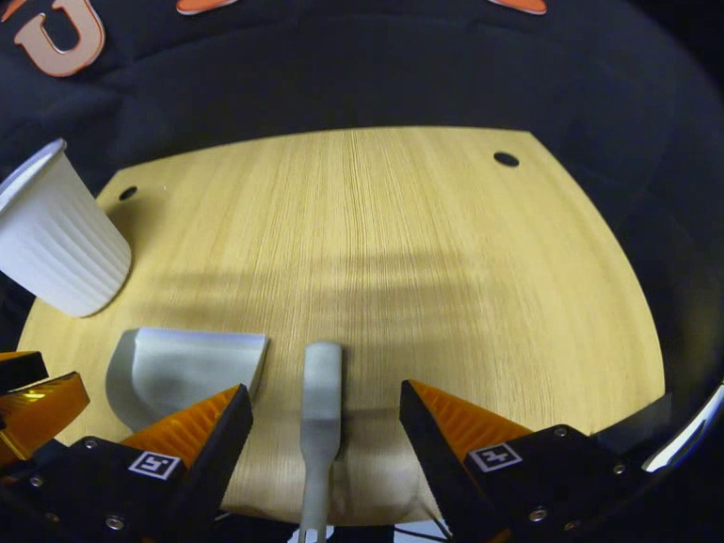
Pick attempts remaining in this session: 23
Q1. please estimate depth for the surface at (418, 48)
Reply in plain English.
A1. I'd say 13.3 inches.

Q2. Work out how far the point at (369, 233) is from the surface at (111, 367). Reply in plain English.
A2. About 14.6 inches.

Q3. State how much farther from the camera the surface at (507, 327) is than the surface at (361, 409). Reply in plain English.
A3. Around 1.7 inches deeper.

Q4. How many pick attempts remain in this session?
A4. There are 23 pick attempts remaining in this session.

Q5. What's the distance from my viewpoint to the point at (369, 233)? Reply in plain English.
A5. The camera is 14.9 inches from the point at (369, 233).

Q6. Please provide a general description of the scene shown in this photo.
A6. The photo shows a light wooden board resting on a dark, wrinkled cloth, with a cup, a scoop-like object and a long-handled utensil on or over it. Orange and black gripper fingers extend into the lower part of the view. Parts of orange-edged shapes are visible along the top edge.

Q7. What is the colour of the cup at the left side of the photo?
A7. The cup is white.

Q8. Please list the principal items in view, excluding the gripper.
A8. Cup, scoop-like object, long-handled utensil, wooden board, dark cloth, orange-edged shapes

